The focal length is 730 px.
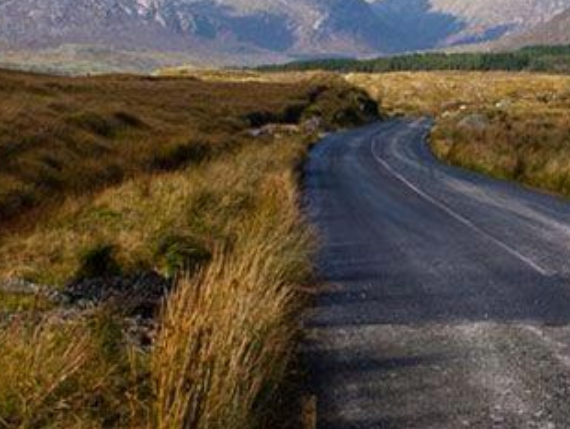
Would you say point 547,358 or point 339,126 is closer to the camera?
point 547,358

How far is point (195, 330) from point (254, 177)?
15684mm

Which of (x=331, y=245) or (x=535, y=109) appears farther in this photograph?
(x=535, y=109)

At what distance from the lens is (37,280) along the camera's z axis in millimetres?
8368

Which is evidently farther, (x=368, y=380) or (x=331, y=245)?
(x=331, y=245)

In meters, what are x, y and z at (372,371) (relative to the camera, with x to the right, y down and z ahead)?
(0.76, 1.32, 6.23)

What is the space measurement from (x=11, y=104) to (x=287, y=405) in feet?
94.5

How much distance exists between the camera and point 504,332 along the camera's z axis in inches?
273

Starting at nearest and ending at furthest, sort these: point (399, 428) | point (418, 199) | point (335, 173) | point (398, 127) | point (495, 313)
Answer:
1. point (399, 428)
2. point (495, 313)
3. point (418, 199)
4. point (335, 173)
5. point (398, 127)

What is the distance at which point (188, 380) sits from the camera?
4546 millimetres

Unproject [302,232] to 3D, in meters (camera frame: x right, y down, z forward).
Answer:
(0.32, 0.29, 11.78)

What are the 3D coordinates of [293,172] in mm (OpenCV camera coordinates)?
(363, -1527, 25891)

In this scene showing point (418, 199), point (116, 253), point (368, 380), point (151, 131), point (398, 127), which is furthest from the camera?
point (398, 127)

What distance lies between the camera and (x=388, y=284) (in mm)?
9408

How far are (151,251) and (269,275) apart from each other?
250 cm

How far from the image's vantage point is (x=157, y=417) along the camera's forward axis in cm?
417

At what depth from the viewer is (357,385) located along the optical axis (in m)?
5.92

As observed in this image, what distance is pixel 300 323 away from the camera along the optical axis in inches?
297

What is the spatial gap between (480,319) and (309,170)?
73.9 ft

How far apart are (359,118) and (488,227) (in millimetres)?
62232

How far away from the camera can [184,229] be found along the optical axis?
37.4 ft

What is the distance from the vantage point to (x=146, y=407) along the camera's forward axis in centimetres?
436

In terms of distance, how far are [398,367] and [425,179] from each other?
62.7ft
